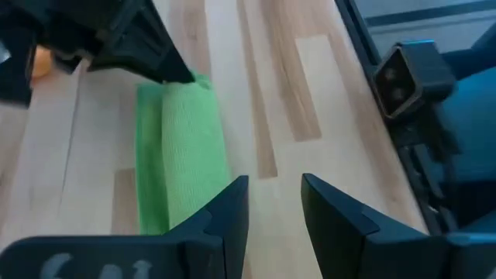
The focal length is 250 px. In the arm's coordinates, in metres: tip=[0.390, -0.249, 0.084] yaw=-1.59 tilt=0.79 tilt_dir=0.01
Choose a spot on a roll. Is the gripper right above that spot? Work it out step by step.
Roll: pixel (182, 155)
Spot straight below the gripper: (267, 218)
Offset right in the picture ≈ -0.064 m
Offset up in the picture ≈ 0.043 m
Picture right, in the arm's axes = (cos(yaw), sin(yaw)) = (cos(-1.59), sin(-1.59)) = (-0.019, -1.000)
Picture up, in the arm's axes = (-sin(yaw), cos(yaw)) = (1.000, -0.019)
Move = offset right × picture right + offset up × picture up = -0.064 × (-0.019, -1.000) + 0.043 × (1.000, -0.019) = (0.044, 0.063) m
Goal = tip + move = (0.390, -0.249) + (0.044, 0.063) = (0.434, -0.186) m
Distance to move = √(0.044² + 0.063²) = 0.077 m
Lined up (within 0.02 m)? 0.077 ≥ 0.02, so no
